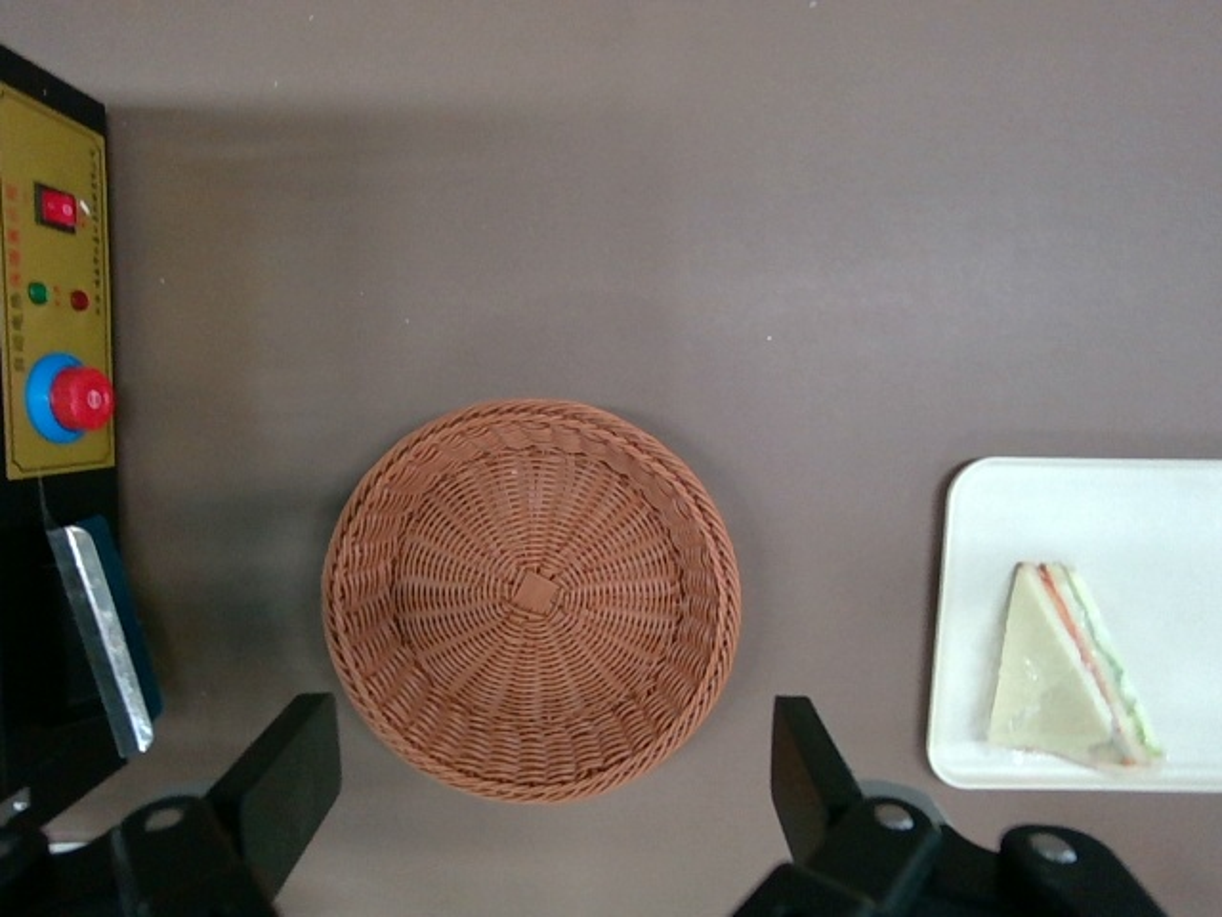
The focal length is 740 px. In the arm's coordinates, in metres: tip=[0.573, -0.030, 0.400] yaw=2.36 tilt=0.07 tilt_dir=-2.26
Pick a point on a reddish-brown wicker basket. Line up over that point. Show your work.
Reddish-brown wicker basket: at (531, 598)
Going straight down, the gripper lands at: (600, 487)
Gap right in the image ≈ -0.053 m
Gap up in the image ≈ -0.085 m
Image right, in the arm's axes = (cos(yaw), sin(yaw)) = (cos(2.36), sin(2.36)) = (-0.710, 0.704)
Image up, in the arm's axes = (-sin(yaw), cos(yaw)) = (-0.704, -0.710)
Move = gap right × image right + gap up × image up = -0.053 × (-0.710, 0.704) + (-0.085) × (-0.704, -0.710) = (0.097, 0.023) m
Target = tip + move = (0.573, -0.030) + (0.097, 0.023) = (0.670, -0.007) m
Length of the move = √(0.097² + 0.023²) = 0.100 m
Lined up before moving (within 0.02 m)? 0.100 ≥ 0.02, so no
